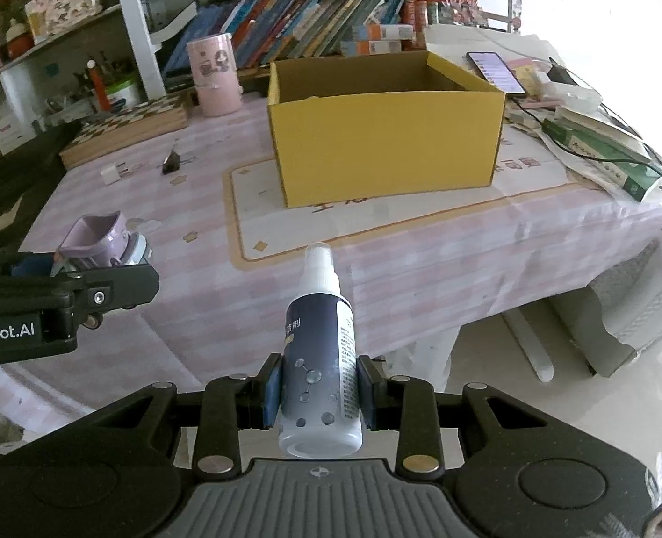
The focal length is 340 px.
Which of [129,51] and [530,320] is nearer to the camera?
[129,51]

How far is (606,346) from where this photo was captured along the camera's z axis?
2.514 ft

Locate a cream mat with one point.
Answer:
[255,221]

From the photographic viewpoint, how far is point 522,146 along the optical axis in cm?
45.2

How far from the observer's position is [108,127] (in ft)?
1.857

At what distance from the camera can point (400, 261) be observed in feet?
1.063

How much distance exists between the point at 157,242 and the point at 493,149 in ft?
1.251

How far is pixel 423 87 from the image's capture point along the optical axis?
0.476 metres

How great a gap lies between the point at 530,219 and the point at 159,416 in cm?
38.8

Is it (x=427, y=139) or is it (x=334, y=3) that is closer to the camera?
(x=427, y=139)

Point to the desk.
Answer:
[423,268]

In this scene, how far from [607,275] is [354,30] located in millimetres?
894

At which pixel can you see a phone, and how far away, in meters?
(493, 69), 0.569 meters

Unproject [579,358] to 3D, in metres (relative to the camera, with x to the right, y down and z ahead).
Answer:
(0.859, 0.297, 0.952)

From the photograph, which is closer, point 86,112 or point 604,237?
point 604,237

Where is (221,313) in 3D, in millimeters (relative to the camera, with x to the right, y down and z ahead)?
(-101, 41, 311)

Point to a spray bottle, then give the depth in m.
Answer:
(318, 357), 0.123 m

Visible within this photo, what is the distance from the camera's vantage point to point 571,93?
0.503 m

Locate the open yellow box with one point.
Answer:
(386, 152)

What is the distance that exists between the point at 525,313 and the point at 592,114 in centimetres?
76.5

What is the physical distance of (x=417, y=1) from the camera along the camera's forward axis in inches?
27.70

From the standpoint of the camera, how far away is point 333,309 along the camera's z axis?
145 mm
